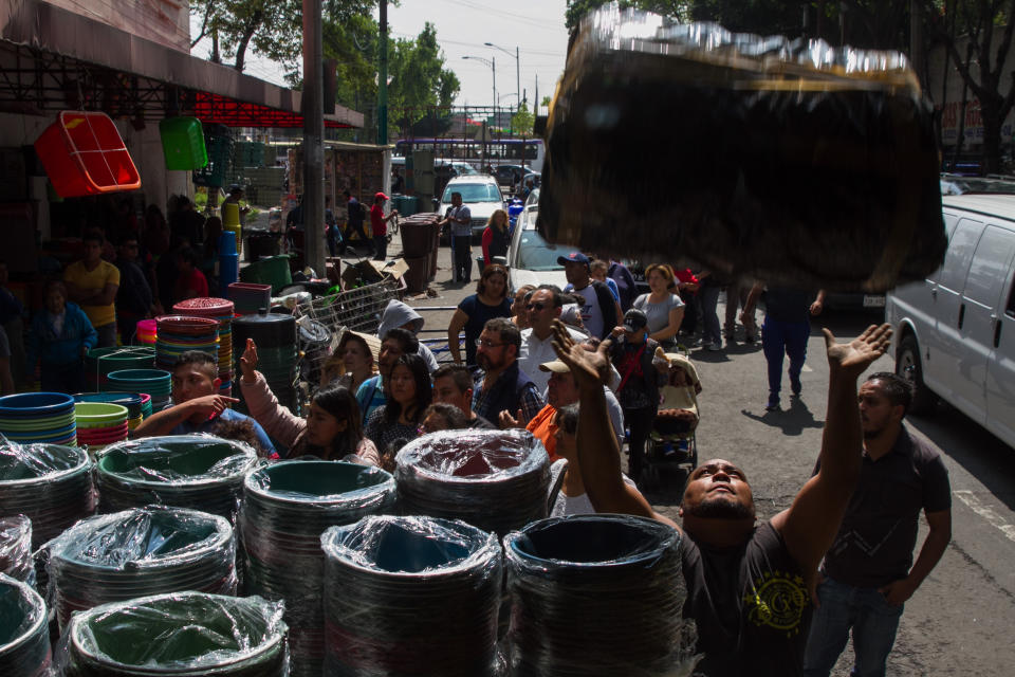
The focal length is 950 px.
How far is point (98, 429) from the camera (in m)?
4.777
